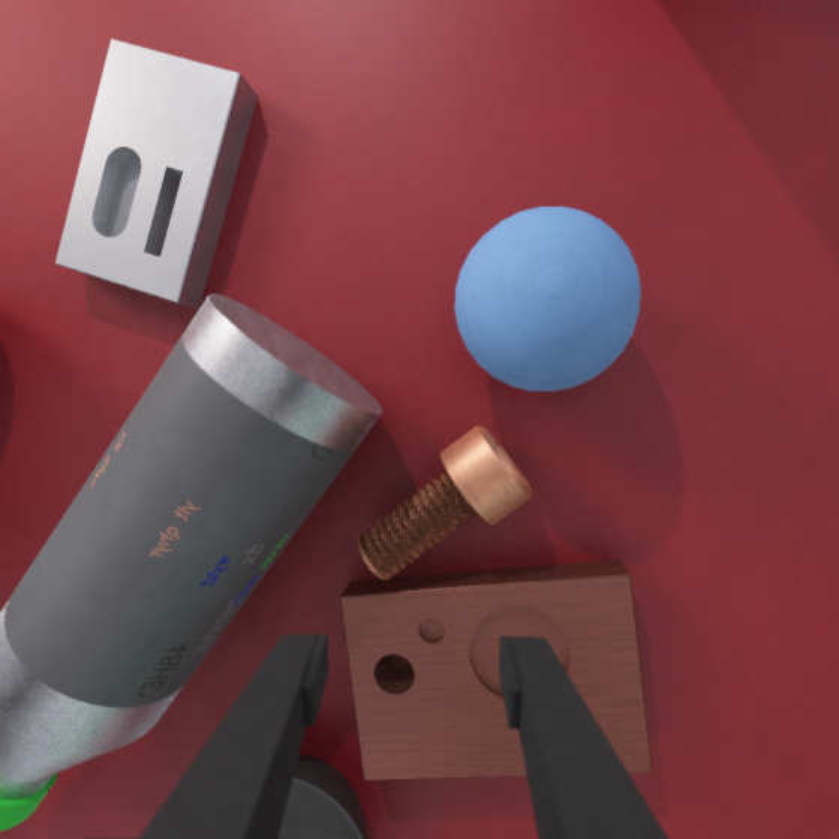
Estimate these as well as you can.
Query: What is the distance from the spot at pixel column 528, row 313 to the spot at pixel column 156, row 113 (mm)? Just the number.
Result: 161
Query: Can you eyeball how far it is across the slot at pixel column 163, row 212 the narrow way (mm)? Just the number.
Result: 7
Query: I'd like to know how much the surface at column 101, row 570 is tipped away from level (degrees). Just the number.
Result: 3
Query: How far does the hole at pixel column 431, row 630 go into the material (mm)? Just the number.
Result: 3
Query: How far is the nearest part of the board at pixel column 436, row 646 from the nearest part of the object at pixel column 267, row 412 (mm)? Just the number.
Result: 28
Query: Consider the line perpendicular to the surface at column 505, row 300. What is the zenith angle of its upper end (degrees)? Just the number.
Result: 27
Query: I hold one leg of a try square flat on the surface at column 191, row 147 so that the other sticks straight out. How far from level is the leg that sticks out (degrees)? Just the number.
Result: 90
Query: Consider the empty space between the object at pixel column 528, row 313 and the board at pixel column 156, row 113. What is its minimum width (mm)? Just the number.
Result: 101
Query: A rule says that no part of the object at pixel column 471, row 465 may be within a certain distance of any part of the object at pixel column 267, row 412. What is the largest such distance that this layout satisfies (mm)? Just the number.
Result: 20
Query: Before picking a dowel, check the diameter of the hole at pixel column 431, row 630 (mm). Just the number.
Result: 9
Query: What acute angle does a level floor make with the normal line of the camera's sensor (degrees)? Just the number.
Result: 82
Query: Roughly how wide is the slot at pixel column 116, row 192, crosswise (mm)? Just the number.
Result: 15
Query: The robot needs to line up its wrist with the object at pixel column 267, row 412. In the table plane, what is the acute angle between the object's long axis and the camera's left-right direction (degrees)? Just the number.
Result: 54
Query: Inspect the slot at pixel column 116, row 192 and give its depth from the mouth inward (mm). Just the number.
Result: 8
